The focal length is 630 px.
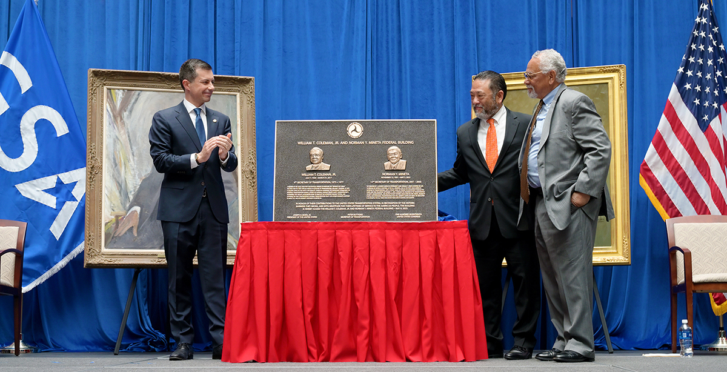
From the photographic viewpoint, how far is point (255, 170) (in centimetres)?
461

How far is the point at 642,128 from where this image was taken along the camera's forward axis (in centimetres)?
507

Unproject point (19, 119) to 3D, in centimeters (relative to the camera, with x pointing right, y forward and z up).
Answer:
(-255, 471, 50)

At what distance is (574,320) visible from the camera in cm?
326

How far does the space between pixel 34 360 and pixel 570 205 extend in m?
3.22

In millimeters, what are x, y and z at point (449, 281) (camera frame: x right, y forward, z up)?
(462, 3395, -511)

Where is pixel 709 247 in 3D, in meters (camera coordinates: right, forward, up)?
(2.46, 4.52, -0.44)

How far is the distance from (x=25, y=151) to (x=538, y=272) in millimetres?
3731

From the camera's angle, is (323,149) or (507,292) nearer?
(323,149)

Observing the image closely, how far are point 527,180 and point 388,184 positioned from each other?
2.54ft

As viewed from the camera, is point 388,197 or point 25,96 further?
point 25,96

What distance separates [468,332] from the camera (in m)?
3.34

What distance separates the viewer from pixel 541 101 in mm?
3592

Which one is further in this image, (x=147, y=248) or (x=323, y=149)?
(x=147, y=248)

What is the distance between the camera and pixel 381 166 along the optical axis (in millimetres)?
3643

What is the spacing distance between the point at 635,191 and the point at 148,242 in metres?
3.73

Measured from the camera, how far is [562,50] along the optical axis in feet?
16.6

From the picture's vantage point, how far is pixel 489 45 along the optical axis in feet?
16.7

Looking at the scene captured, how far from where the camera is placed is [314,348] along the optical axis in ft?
11.1

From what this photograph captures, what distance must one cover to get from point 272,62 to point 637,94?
293 cm

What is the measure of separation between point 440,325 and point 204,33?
3115 millimetres

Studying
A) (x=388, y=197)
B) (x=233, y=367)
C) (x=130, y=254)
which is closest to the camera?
(x=233, y=367)

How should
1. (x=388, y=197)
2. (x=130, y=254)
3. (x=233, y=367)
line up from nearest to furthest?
(x=233, y=367) → (x=388, y=197) → (x=130, y=254)
